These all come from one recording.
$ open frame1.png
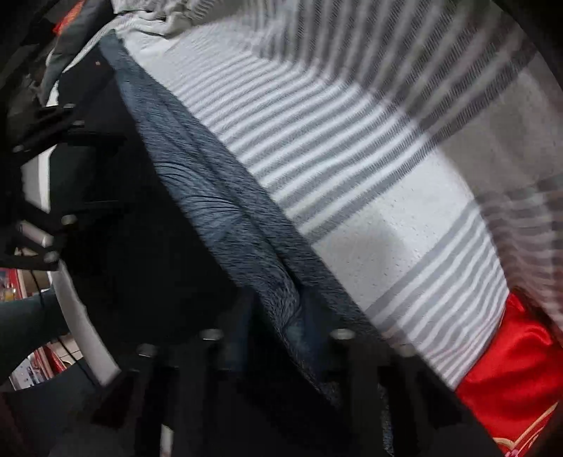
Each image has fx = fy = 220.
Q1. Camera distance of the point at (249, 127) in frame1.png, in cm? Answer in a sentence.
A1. The point at (249, 127) in frame1.png sits 16.4 cm from the camera.

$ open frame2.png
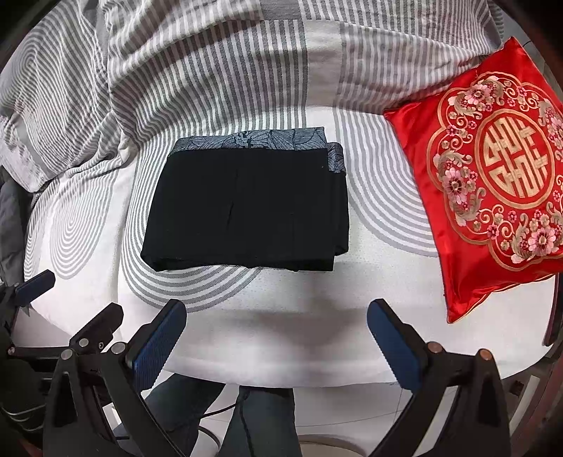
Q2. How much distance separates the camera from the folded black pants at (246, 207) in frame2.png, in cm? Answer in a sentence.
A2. The folded black pants at (246, 207) in frame2.png sits 25.7 cm from the camera.

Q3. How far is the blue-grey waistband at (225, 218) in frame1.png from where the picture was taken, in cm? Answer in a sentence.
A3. The image puts the blue-grey waistband at (225, 218) in frame1.png at a depth of 15.3 cm.

